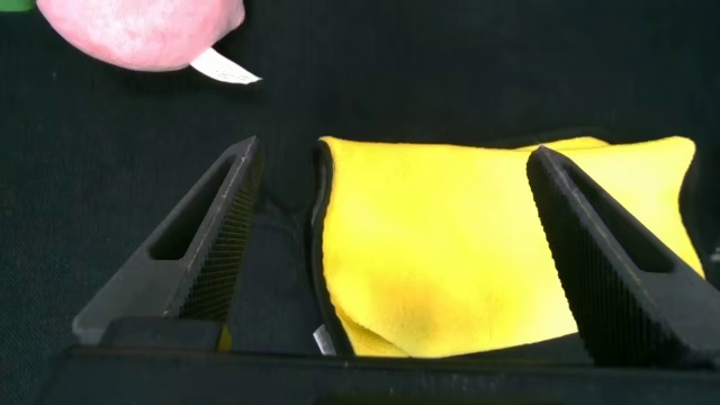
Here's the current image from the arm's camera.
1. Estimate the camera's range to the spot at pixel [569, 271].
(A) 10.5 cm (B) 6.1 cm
A
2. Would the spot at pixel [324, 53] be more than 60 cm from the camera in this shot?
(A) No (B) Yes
A
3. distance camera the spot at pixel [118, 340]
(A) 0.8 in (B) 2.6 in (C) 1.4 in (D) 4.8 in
B
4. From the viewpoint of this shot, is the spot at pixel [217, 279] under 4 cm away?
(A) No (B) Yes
A
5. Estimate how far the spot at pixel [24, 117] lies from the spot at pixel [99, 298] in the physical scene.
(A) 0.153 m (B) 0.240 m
B
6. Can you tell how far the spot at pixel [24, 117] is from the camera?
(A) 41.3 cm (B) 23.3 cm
B
